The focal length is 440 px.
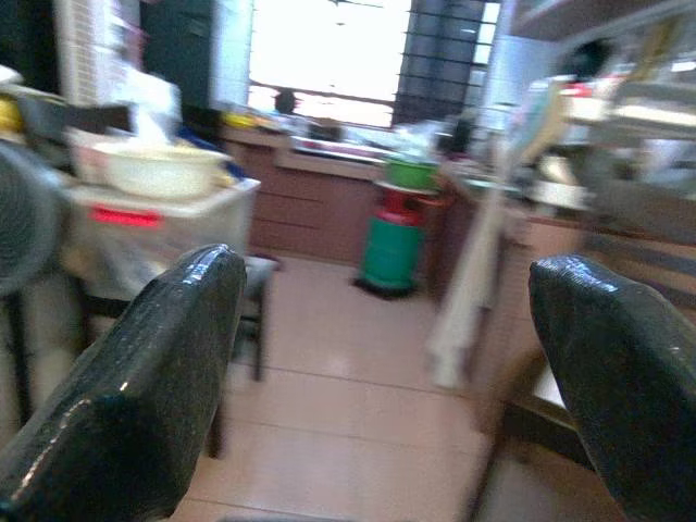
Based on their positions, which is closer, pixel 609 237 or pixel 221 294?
pixel 221 294

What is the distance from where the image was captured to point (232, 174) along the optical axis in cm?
104.4

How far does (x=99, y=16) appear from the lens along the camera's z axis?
1.013m

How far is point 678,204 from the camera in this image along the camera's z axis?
924 millimetres

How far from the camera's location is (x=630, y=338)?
6.6 centimetres

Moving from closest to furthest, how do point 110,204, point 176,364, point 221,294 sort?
1. point 176,364
2. point 221,294
3. point 110,204

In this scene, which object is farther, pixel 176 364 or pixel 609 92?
pixel 609 92

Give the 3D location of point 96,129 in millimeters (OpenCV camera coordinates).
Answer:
(-585, -298, 1020)

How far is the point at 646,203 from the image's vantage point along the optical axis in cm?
95.2

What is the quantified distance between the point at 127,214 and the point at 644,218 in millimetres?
1081

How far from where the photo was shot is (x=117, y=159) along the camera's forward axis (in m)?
0.858

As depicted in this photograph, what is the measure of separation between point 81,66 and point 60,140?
0.216m

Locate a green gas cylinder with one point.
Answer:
[392,245]

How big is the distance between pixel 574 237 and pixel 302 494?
0.873m

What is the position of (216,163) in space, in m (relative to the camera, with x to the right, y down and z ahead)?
(-0.278, -0.200, 0.936)

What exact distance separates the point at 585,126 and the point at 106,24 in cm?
116.6

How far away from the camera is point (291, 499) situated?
99.0 centimetres

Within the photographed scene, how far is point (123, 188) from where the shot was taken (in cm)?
88.0
